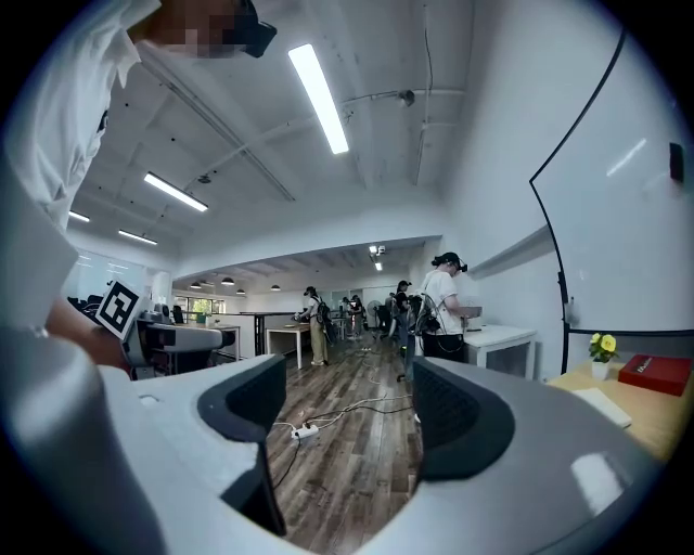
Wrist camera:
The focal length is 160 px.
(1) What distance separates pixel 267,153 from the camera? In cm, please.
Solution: 216.6
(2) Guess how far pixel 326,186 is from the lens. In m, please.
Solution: 3.165
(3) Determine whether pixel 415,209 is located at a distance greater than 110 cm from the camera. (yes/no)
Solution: Yes.
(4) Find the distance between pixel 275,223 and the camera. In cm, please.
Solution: 334.3
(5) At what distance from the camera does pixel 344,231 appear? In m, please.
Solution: 2.928
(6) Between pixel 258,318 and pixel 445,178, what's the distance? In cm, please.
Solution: 427.7
